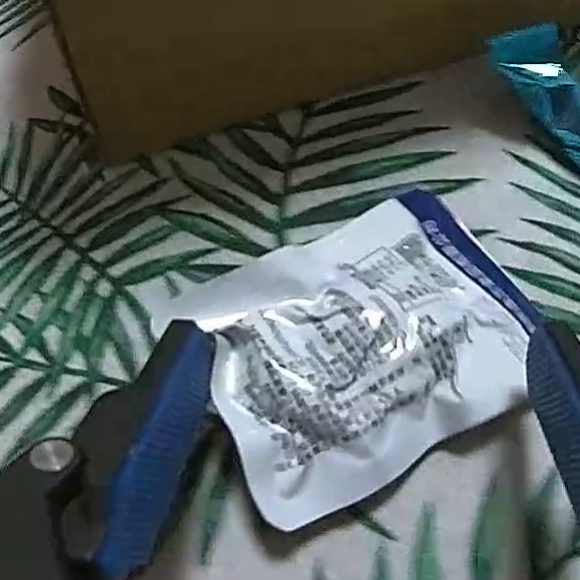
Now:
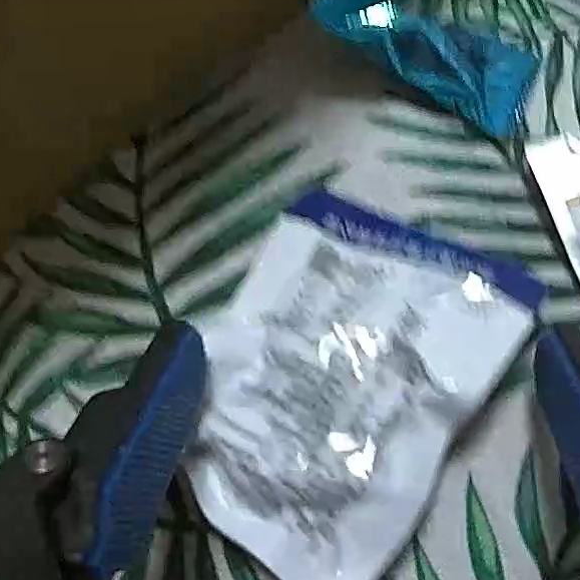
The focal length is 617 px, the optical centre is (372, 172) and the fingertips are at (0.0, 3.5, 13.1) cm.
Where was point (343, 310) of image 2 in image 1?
[414, 290]
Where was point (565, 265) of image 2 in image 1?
out of view
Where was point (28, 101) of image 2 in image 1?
[237, 31]
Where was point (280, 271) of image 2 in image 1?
[372, 239]
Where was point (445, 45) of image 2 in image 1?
out of view
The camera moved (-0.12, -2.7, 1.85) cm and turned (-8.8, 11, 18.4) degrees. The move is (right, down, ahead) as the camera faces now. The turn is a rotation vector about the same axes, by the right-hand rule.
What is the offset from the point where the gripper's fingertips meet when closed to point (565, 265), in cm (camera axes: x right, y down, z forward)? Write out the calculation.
Same point in image 1: out of view, so can't triangulate
Estimated depth: about 14.5 cm
Right of the camera: about 4.7 cm
Down from the camera: about 2.3 cm
Offset = (right, down, depth) - fingertips = (4.7, 2.3, 14.5) - (0.0, 3.5, 13.1) = (4.7, -1.2, 1.4) cm
Would closing now pinch that exact spot? no
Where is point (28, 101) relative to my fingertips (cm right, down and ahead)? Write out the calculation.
Same point in image 1: (237, 31)
Lens distortion: large, but it has little effect on this depth
Corrected for the turn = (237, 31) rotated by (8.8, -11, -18.4) degrees = (39, -9)
Shift in y = -9 - 101 = -110 px
Pixels from centre = -9 - 172 = -181 px
Depth = (focal length * move down - pixels from centre * move ahead) / shift = (617 * (-2.7) - (-181) * 1.85) / (-110) = (-1665.9 - (-334.85)) / (-110) = -1331.05 / (-110) = 12.1 cm
Right of the camera: about -7.6 cm
Down from the camera: about -1.6 cm
Offset = (right, down, depth) - fingertips = (-7.6, -1.6, 12.1) - (0.0, 3.5, 13.1) = (-7.6, -5.1, -1.0) cm
Would closing now pinch that exact spot? no
